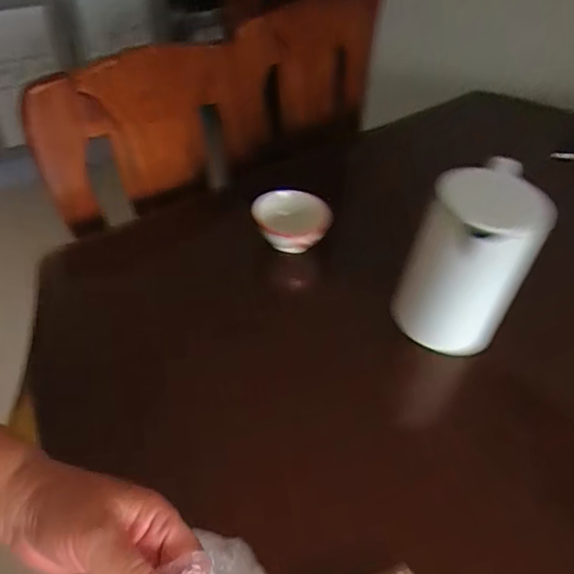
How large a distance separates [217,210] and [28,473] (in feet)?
2.613

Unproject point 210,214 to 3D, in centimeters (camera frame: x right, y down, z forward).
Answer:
(-15.7, -14.9, 103.2)

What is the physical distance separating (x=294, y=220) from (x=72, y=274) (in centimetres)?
48.6

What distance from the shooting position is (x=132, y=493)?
288 millimetres

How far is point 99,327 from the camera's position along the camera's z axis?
1143mm

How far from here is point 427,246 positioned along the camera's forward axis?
649mm

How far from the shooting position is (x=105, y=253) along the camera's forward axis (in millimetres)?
991

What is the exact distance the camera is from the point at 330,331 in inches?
37.41

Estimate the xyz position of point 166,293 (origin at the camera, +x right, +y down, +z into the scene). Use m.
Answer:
(-0.260, 0.014, 1.085)

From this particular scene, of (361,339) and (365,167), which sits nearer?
(361,339)

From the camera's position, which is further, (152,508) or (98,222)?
(98,222)

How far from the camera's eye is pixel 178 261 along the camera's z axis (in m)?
1.108

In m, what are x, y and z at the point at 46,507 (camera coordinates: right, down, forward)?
(-0.127, 0.116, 0.265)

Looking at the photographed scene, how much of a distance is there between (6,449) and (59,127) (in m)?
0.707

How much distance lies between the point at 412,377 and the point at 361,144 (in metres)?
0.611

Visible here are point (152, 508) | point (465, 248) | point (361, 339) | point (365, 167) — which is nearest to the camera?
point (152, 508)

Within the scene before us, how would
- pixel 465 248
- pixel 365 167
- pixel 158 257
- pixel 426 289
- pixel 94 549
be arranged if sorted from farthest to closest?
pixel 365 167, pixel 158 257, pixel 426 289, pixel 465 248, pixel 94 549

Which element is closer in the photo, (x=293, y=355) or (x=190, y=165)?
(x=293, y=355)

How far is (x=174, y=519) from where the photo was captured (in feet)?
0.959

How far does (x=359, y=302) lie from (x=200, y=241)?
1.283 ft

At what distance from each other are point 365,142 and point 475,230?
729 mm

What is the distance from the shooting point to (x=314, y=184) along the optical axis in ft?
4.351

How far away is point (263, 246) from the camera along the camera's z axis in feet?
3.685
